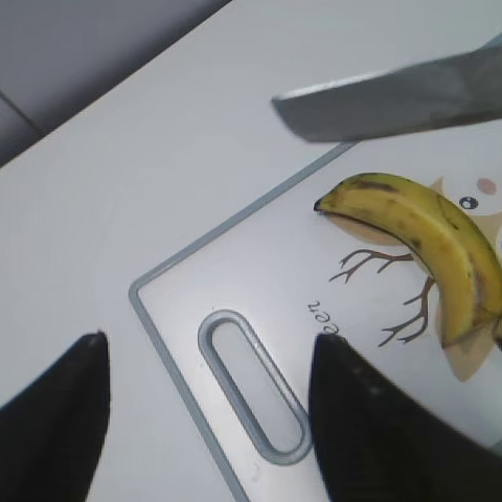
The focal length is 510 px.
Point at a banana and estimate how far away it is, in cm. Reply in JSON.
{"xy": [391, 203], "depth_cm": 32.9}
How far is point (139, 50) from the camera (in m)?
0.46
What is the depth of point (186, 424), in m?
0.35
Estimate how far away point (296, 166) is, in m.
0.39
